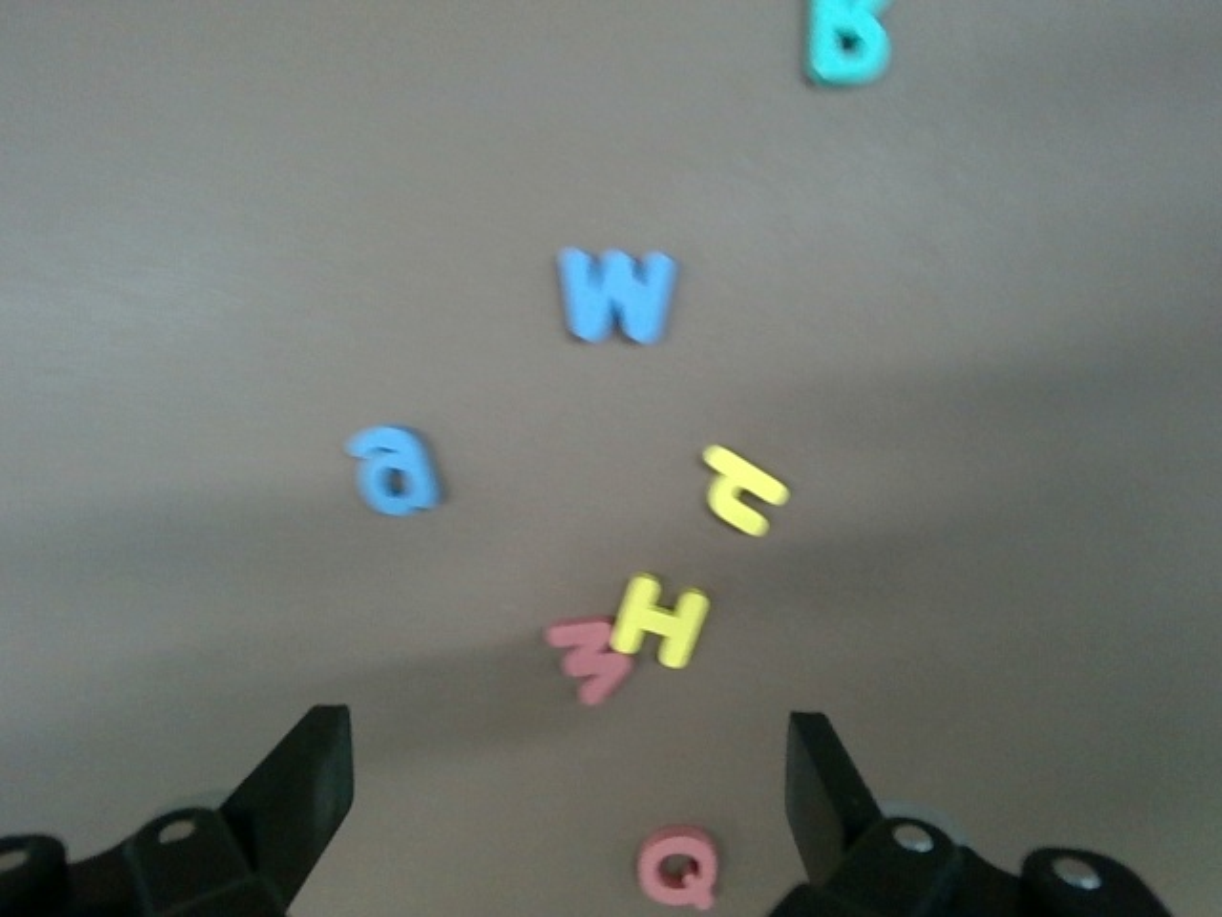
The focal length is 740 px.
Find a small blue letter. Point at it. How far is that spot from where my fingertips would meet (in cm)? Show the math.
Where the fingertips would meet: pixel (570, 746), depth ~ 16.4 cm
Small blue letter: pixel (617, 287), depth ~ 26.4 cm
Forward = object depth - fingertip depth = 26.4 - 16.4 = 10.0 cm
Right of the fingertips ~ 1.1 cm
Down from the fingertips ~ -12.6 cm
Distance = sqrt(forward**2 + right**2 + down**2) = sqrt(10.0**2 + 1.1**2 + (-12.6)**2) = 16.1 cm
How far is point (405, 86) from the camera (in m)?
0.255
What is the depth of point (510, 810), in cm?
30.5
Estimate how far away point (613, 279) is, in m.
0.263
